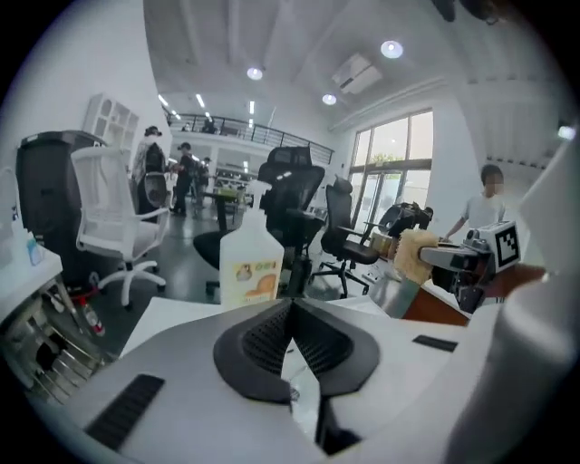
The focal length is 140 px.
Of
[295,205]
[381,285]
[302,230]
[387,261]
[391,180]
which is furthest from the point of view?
[391,180]

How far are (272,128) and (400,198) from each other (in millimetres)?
5451

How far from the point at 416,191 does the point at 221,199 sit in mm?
4534

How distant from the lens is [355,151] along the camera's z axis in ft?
16.538

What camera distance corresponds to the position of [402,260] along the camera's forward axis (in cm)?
20.9

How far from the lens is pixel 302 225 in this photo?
644mm

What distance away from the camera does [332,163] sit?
6.014 meters

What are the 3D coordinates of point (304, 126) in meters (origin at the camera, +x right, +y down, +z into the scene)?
(0.565, -4.620, 5.156)

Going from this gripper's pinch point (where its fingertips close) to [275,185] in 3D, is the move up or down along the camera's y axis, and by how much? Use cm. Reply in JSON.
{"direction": "up", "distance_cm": 38.4}

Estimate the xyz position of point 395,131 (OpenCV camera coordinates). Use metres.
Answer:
(3.523, -3.373, 3.356)

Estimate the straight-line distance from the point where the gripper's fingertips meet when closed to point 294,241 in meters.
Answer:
0.594

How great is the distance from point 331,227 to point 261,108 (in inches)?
245.65

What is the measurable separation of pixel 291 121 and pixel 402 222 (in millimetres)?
5820

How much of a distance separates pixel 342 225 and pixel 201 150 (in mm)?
5834

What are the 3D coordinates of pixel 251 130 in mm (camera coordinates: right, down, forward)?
(-1636, -4198, 4804)

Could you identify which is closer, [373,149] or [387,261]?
[387,261]

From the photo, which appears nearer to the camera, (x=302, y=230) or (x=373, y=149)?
(x=302, y=230)

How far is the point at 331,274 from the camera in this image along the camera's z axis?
4.740ft

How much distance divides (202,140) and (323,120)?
517.7cm

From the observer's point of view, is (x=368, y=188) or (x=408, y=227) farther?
(x=368, y=188)

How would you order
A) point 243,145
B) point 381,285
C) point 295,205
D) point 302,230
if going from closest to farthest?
point 302,230, point 295,205, point 381,285, point 243,145

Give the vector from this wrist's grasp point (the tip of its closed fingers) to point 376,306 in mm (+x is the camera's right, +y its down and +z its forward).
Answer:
(309, 227, 316)

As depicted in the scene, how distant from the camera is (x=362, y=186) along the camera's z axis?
4.714 meters

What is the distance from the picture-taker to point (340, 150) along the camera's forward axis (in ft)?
18.238

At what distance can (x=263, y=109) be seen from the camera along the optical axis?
4554 mm

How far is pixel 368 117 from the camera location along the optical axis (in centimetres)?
382.5

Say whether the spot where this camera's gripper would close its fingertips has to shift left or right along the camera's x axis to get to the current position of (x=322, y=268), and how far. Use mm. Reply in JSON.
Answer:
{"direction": "right", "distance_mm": 390}
